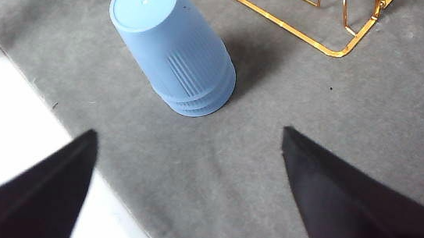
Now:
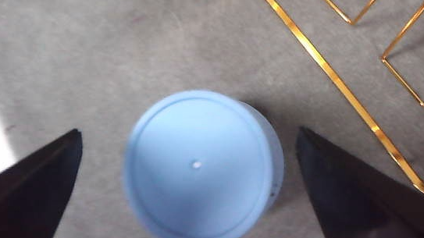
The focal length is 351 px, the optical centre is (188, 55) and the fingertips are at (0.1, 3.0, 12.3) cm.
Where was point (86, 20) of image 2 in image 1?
[95, 29]
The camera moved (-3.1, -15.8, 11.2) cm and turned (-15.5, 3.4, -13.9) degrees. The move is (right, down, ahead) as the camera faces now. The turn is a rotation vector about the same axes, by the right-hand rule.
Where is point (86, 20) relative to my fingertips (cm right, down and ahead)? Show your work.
Match in image 1: (95, 29)
Lens distortion: small
Corrected for the turn = (95, 29) rotated by (15.5, -3.4, 13.9) degrees = (87, -98)
Parallax in y = -98 - 20 = -118 px
Pixels from centre = -98 - 55 = -153 px
Depth = (focal length × move down - pixels from centre × move ahead) / parallax = (351 × (-15.8) - (-153) × 11.2) / (-118) = (-5545.8 - (-1713.6)) / (-118) = -3832.2 / (-118) = 32.5 cm
Right of the camera = (x - centre x) × depth / focal length = (86 - 188) × 32.5 / 351 = -9.4 cm
Down from the camera = (y - centre y) × depth / focal length = (20 - 55) × 32.5 / 351 = -3.2 cm
Offset = (right, down, depth) - fingertips = (-9.4, -3.2, 32.5) - (0.1, 3.0, 12.3) = (-9.5, -6.2, 20.2) cm
If I closed now, would that point be between the fingertips? no
